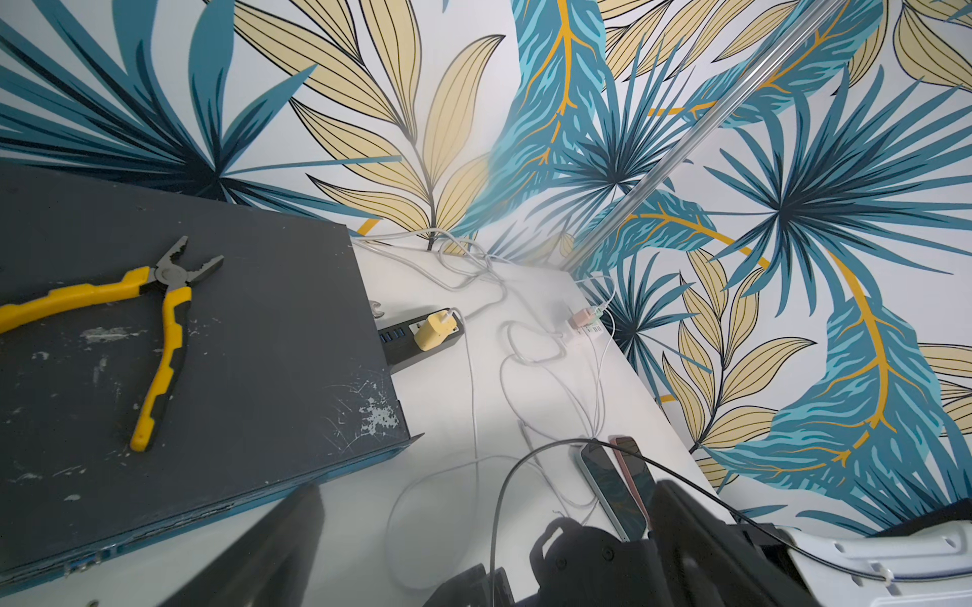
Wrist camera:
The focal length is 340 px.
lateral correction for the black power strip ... left
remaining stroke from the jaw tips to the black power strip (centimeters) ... 30.1
